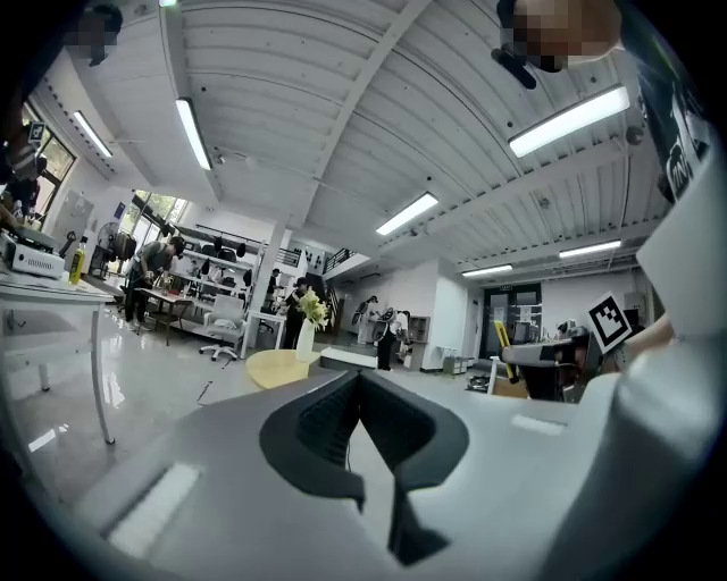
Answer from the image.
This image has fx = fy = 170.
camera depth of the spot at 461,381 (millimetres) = 3276
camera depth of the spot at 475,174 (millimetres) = 1765
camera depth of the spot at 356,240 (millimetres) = 4357
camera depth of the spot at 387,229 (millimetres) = 2770
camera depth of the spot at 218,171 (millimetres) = 2261
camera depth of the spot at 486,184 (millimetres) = 1851
